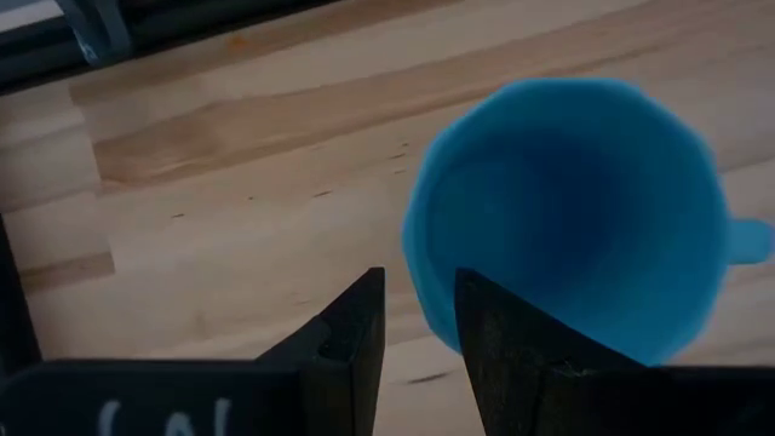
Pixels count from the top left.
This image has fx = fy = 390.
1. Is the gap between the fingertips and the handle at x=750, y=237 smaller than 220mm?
Yes.
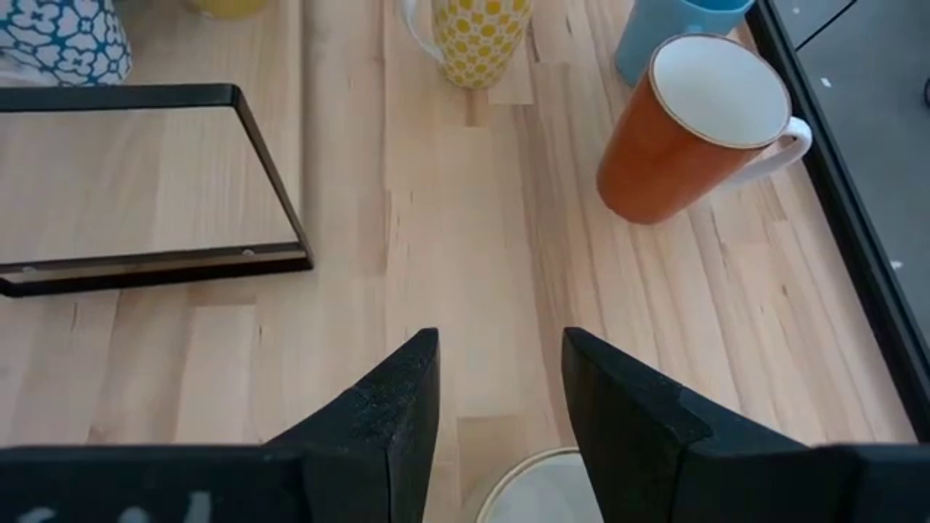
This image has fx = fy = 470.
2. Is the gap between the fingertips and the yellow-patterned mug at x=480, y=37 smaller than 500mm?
Yes.
